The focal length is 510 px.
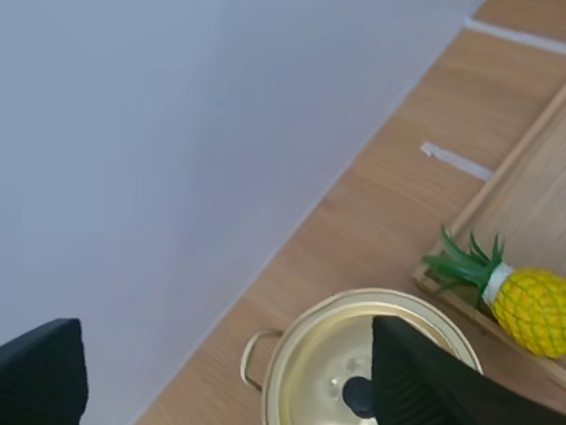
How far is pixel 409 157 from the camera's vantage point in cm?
54.6

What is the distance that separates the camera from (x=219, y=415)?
1.651 feet

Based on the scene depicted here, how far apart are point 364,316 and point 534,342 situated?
12.5cm

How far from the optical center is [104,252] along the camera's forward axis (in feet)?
1.323

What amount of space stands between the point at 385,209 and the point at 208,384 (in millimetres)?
258

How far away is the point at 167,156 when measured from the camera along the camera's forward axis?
40.0 cm

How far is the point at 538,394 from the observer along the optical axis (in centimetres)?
39.5

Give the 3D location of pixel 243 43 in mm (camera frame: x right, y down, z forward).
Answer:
(-31, -133, 397)

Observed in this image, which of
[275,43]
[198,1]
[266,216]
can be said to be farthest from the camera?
[266,216]

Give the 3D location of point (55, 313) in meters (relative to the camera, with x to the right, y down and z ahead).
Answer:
(-0.181, 0.081, 0.398)

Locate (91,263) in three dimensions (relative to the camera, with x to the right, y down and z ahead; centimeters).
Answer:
(-15.2, 4.0, 40.0)

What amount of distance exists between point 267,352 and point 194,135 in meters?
0.235

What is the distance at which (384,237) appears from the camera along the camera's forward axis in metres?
0.516

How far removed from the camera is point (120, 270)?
42.4 centimetres

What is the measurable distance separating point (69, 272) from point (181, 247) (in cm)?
10.3

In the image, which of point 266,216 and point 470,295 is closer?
point 470,295

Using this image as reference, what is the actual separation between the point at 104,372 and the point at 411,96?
437 millimetres

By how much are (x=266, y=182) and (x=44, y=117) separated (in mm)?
223

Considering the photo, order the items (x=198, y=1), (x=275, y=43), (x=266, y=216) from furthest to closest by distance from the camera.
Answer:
(x=266, y=216), (x=275, y=43), (x=198, y=1)

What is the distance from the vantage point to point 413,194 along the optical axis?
1.721ft

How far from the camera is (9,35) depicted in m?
0.283

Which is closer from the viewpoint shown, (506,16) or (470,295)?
(470,295)

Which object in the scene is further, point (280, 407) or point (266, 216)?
point (266, 216)
